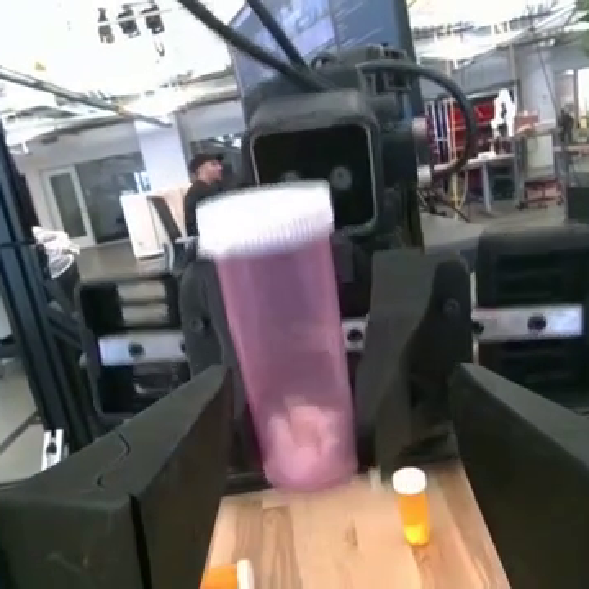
Estimate the left/right move needed to align the gripper with the white cap seen at (262, 220). Looks like 1.7 centimetres left.
